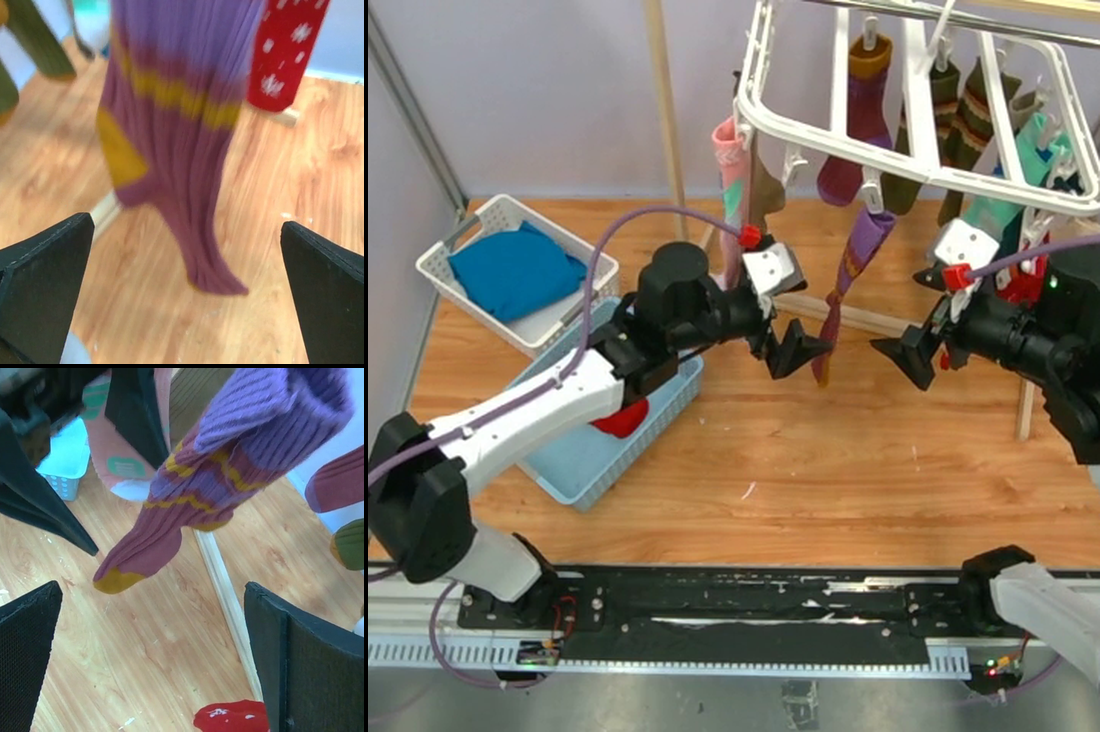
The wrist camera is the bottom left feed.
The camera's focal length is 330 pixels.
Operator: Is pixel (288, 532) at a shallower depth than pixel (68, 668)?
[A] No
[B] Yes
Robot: [A] No
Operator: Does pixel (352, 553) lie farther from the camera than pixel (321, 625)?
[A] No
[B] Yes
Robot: [B] Yes
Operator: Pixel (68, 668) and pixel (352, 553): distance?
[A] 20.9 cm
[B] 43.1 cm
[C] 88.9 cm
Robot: [B] 43.1 cm
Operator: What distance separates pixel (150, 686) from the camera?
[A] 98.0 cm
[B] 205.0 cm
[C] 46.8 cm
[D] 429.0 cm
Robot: [C] 46.8 cm
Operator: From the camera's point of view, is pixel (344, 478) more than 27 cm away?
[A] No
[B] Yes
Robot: [B] Yes
